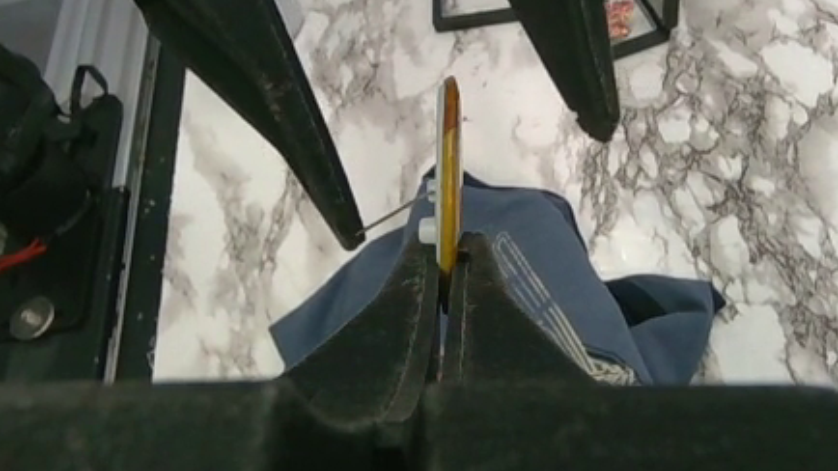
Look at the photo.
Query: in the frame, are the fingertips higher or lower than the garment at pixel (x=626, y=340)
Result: In the frame, the fingertips appear higher than the garment at pixel (x=626, y=340).
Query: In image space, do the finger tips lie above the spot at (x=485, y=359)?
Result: Yes.
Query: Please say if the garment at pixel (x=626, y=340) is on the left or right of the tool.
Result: The answer is right.
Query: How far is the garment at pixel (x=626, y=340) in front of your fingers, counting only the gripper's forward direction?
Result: 74 millimetres from the fingertips.
